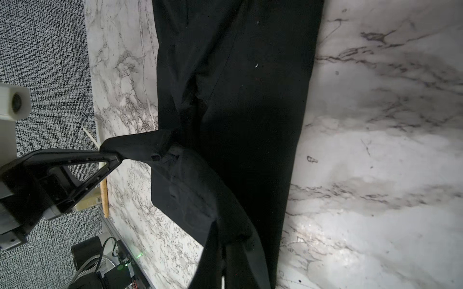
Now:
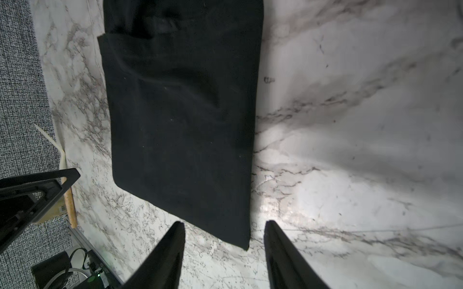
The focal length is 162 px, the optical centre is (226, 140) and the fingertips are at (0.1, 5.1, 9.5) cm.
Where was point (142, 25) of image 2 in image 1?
[195, 86]
